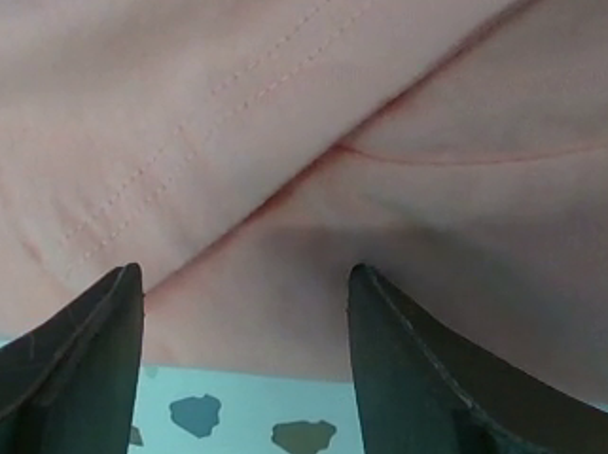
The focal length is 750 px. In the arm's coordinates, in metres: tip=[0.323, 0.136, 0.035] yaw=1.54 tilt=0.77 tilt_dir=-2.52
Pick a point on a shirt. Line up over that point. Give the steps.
Shirt: at (254, 70)
Where the gripper would land: (299, 249)
Gap right in the image ≈ -0.010 m
Gap up in the image ≈ 0.040 m
Image right, in the arm's axes = (cos(yaw), sin(yaw)) = (cos(1.54), sin(1.54)) = (0.031, 1.000)
Image up, in the arm's axes = (-sin(yaw), cos(yaw)) = (-1.000, 0.031)
Move = gap right · image right + gap up · image up = -0.010 · (0.031, 1.000) + 0.040 · (-1.000, 0.031) = (-0.040, -0.009) m
Goal = tip + move = (0.323, 0.136) + (-0.040, -0.009) = (0.283, 0.127) m
Length of the move = √((-0.040)² + (-0.009)²) = 0.041 m
Lined up before moving (within 0.02 m)? 0.041 ≥ 0.02, so no
